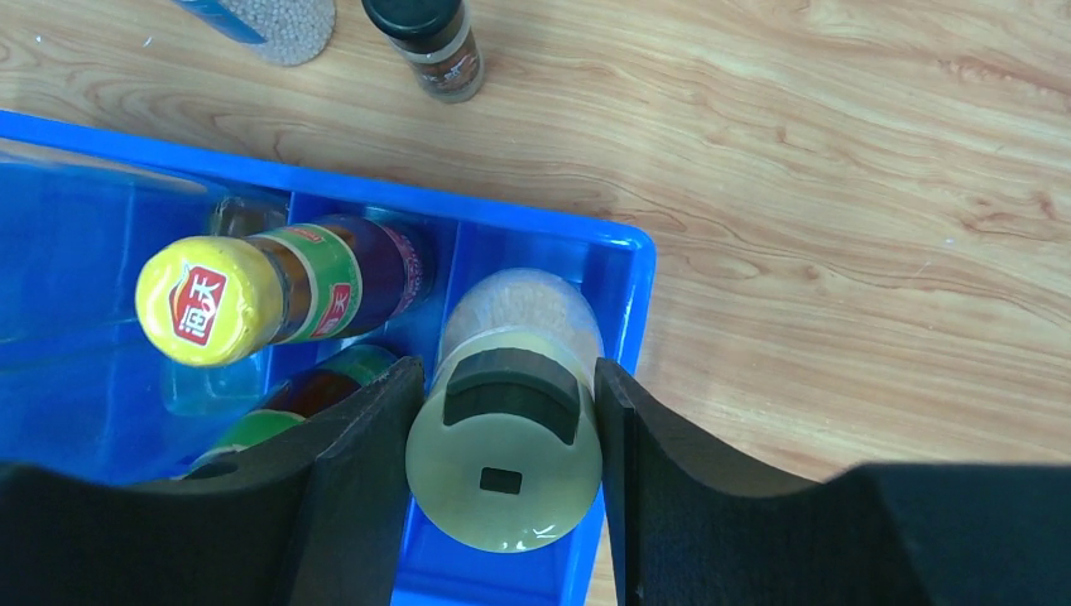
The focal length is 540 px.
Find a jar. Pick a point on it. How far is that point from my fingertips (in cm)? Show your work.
Where the fingertips would meet: pixel (508, 371), depth ≈ 14.9 cm
Jar: pixel (503, 455), depth ≈ 11.4 cm
Forward = object depth - fingertip depth = 11.4 - 14.9 = -3.5 cm
Right of the fingertips ≈ 0.0 cm
Down from the fingertips ≈ 1.3 cm
Total distance = sqrt(forward^2 + right^2 + down^2) = sqrt((-3.5)^2 + 0.0^2 + 1.3^2) = 3.7 cm
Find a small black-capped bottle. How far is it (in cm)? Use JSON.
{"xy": [426, 25], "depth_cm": 21.3}
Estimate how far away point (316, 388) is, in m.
0.225
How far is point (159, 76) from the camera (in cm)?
31.9
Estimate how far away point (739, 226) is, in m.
0.321
